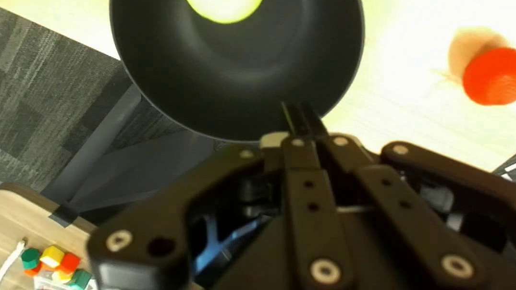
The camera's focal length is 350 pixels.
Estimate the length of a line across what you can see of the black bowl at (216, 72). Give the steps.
Real size ≈ 17.2 cm
Edges: (115, 42), (362, 42)
Size in pixels = 362 − 115 = 247 px
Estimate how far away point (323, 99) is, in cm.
26.2
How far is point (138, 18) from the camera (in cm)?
26.2
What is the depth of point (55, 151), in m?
1.781
